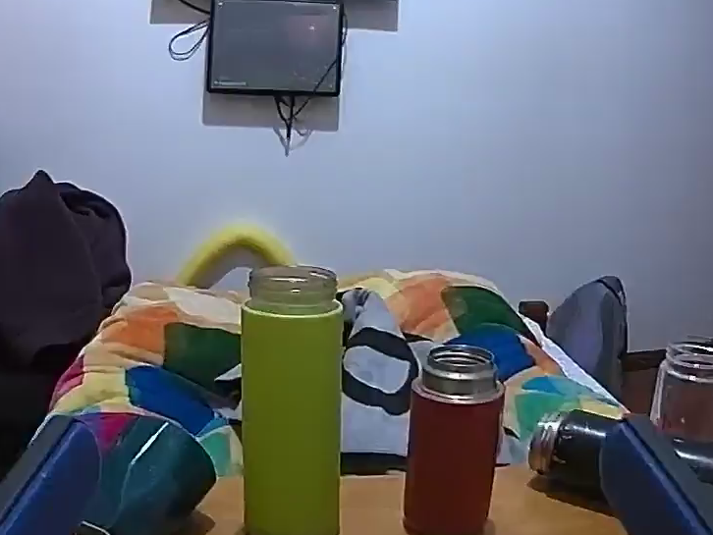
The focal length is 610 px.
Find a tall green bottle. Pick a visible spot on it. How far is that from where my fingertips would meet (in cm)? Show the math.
Where the fingertips would meet: at (351, 406), depth ≈ 13.1 cm
Tall green bottle: at (289, 312), depth ≈ 33.9 cm
Forward = object depth − fingertip depth = 33.9 − 13.1 = 20.8 cm
Right of the fingertips ≈ -3.6 cm
Down from the fingertips ≈ 0.1 cm
Distance = √(forward² + right² + down²) = √(20.8² + (-3.6)² + 0.1²) = 21.1 cm
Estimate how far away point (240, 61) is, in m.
1.70
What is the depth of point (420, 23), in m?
1.81
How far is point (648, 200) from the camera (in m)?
2.07
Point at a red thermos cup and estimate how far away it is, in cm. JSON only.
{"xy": [458, 393], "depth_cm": 36.4}
